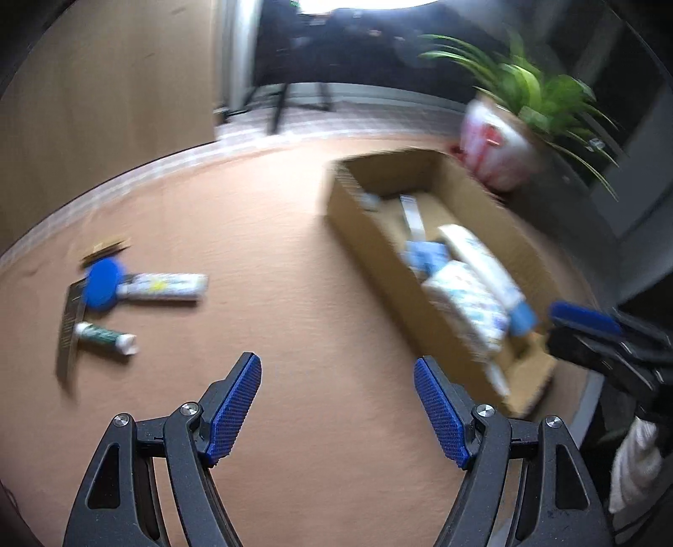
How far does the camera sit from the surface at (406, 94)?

Its depth is about 513 mm.

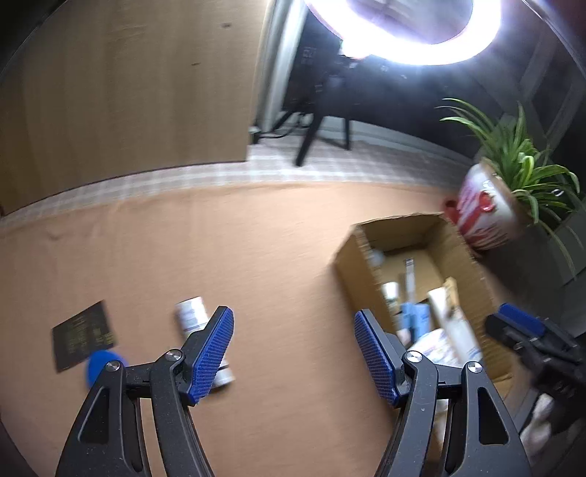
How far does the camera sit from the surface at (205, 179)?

Its depth is about 291 mm.

